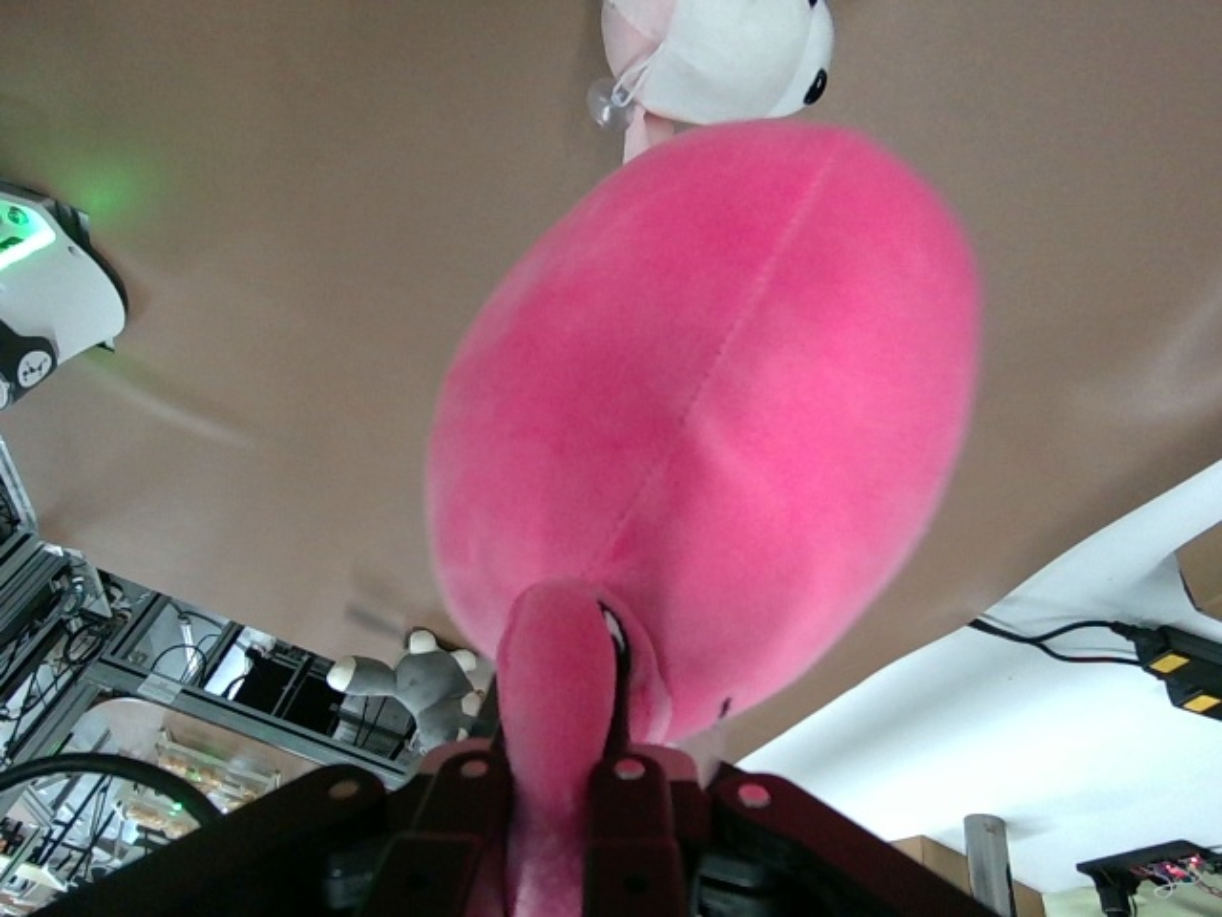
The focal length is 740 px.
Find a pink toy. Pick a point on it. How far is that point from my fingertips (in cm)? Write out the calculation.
Where the fingertips would meet: pixel (569, 746), depth ≈ 16.4 cm
Pink toy: pixel (701, 411), depth ≈ 17.7 cm
Ahead = object depth - fingertip depth = 17.7 - 16.4 = 1.3 cm
Right of the fingertips ≈ 3.1 cm
Down from the fingertips ≈ -7.5 cm
Straight-line distance = √(ahead² + right² + down²) = √(1.3² + 3.1² + (-7.5)²) = 8.2 cm
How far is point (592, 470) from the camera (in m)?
0.18
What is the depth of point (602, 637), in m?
0.13
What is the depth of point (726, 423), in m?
0.18
